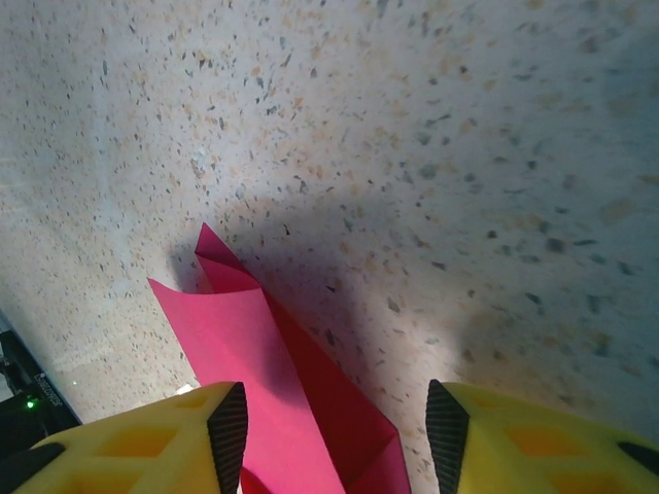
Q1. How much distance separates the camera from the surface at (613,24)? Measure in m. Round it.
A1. Maybe 0.06 m.

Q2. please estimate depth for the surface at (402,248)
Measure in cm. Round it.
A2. About 10 cm.

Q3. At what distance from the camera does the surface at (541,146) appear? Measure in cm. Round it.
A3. Roughly 7 cm from the viewpoint.

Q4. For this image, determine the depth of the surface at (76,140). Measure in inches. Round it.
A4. Roughly 8 in.

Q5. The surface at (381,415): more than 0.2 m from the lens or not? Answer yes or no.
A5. no

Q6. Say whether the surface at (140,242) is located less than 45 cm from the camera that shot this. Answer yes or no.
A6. yes

